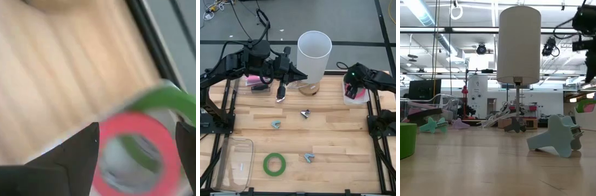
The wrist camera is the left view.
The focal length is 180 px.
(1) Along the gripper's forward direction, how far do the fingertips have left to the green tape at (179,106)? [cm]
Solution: 9.5 cm
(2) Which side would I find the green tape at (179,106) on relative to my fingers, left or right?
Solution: Right
